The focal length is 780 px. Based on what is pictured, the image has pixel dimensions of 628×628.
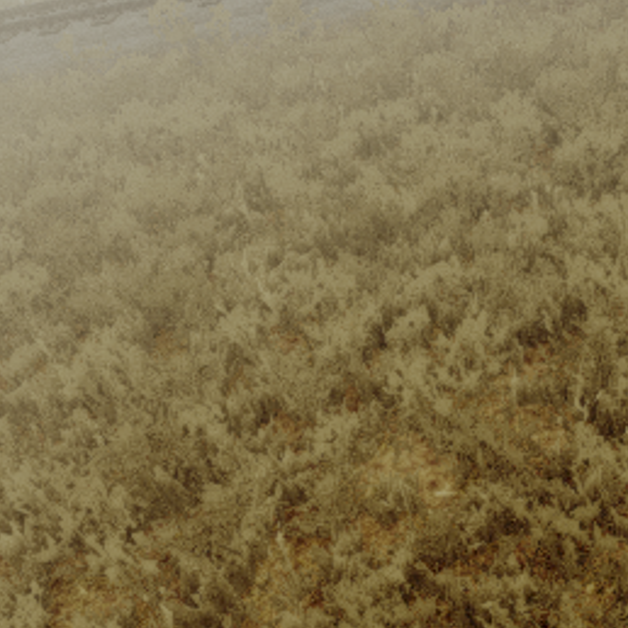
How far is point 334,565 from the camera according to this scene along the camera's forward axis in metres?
4.01

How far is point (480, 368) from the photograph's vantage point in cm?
500

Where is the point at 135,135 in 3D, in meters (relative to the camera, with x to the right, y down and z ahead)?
(-2.14, -2.13, 10.30)

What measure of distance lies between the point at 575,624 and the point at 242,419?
276 cm

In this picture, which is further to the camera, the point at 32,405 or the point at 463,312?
the point at 32,405

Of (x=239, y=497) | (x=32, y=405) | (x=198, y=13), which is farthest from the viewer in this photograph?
(x=198, y=13)

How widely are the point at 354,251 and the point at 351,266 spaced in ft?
2.17

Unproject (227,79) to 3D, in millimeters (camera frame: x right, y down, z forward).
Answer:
(-1043, -2975, 10766)

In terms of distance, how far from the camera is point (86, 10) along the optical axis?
15.3 m

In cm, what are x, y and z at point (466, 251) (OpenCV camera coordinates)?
(133, -49, 662)

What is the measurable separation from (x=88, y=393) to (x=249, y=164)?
3.84m

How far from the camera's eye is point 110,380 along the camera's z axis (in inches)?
218

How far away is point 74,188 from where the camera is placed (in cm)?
939

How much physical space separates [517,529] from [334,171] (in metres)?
5.14

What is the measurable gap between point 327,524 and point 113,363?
2189 millimetres

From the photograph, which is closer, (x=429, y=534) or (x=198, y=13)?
(x=429, y=534)

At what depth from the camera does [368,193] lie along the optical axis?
6.96 meters

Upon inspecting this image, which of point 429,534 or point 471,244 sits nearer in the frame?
point 429,534

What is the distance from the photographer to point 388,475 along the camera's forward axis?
475cm

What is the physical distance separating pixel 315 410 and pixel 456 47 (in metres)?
7.36

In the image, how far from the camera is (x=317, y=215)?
7.11 meters

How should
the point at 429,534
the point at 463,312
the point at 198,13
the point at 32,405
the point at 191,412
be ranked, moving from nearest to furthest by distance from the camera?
the point at 429,534, the point at 191,412, the point at 463,312, the point at 32,405, the point at 198,13

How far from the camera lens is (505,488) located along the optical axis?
13.1 feet
